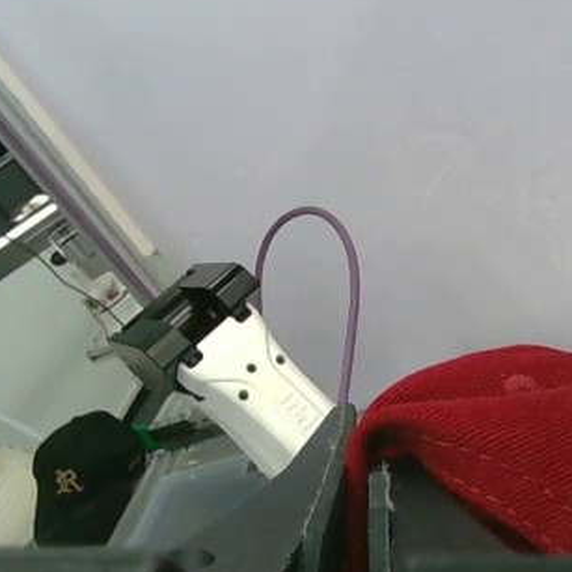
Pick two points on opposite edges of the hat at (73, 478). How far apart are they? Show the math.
True size ≈ 17.7 cm
Edge pixels: (36, 478), (136, 478)
Size in pixels = 136 − 36 = 100 px
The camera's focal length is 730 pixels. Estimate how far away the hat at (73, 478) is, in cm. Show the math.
Depth = focal length × true size ÷ size in pixels = 730 × 17.7 ÷ 100 = 129.2 cm
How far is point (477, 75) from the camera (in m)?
0.722
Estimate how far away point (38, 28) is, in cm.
76.8
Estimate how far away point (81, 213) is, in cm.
86.0
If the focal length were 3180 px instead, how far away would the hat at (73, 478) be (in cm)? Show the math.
Depth = focal length × true size ÷ size in pixels = 3180 × 17.7 ÷ 100 = 562.9 cm
